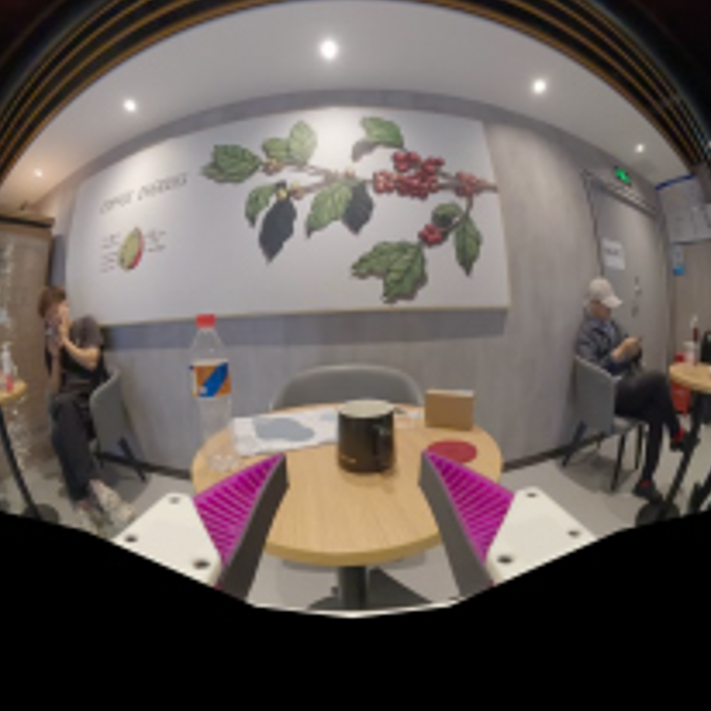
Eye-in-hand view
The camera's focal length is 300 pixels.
additional distance pixel column 491, row 219 beyond the dark cup near column 367, row 440:
1.02 meters
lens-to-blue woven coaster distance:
not in this picture
pixel of the grey chair:
column 346, row 388
the round wooden table near column 312, row 512 camera distance:
0.34 meters
the small brown box depth estimate:
0.60 meters
